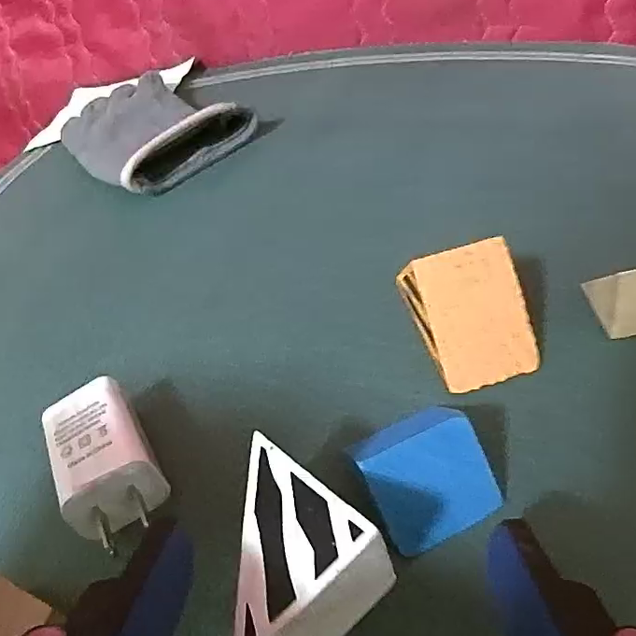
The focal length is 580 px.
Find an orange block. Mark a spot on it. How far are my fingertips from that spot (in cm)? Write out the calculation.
Where the fingertips would meet: pixel (341, 533), depth ≈ 12.9 cm
Orange block: pixel (467, 305), depth ≈ 16.4 cm
Ahead = object depth − fingertip depth = 16.4 − 12.9 = 3.5 cm
Right of the fingertips ≈ 3.7 cm
Down from the fingertips ≈ -5.7 cm
Total distance = √(ahead² + right² + down²) = √(3.5² + 3.7² + (-5.7)²) = 7.6 cm
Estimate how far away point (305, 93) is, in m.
0.357
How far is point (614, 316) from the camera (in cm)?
16.1
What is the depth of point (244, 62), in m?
0.443
